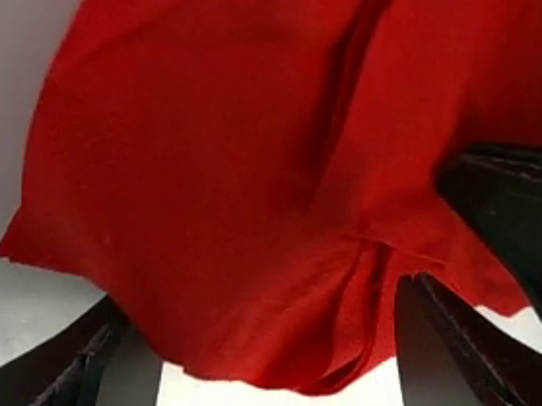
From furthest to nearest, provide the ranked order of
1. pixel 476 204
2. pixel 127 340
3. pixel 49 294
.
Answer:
pixel 476 204 > pixel 49 294 > pixel 127 340

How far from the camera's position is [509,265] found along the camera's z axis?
17.0 cm

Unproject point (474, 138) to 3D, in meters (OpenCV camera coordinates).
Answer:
(0.045, -0.014, 0.166)

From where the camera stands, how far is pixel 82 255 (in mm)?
132

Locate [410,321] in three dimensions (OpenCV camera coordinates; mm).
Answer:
(25, 21, 136)

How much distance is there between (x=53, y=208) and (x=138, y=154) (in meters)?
0.017

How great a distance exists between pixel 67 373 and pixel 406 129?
0.284ft

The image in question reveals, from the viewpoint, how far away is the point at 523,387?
0.089m

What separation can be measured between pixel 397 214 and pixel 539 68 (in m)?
0.044

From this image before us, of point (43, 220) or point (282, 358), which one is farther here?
point (282, 358)

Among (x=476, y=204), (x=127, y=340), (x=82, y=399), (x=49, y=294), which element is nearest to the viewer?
(x=82, y=399)

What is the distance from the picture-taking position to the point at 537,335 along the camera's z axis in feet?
0.748

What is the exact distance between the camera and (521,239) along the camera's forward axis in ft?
0.534

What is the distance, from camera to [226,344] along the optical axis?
0.153 meters

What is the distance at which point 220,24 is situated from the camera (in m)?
0.127

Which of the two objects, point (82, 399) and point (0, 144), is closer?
point (82, 399)

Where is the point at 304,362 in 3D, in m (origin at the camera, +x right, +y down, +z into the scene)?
(0.007, 0.035, 0.168)

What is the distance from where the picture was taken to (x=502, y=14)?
152 mm

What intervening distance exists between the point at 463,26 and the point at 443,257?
0.057 m

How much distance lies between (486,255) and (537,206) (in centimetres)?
3.8

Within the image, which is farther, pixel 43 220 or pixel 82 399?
pixel 43 220

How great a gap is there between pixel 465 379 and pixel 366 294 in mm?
75

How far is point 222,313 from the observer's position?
0.486 ft
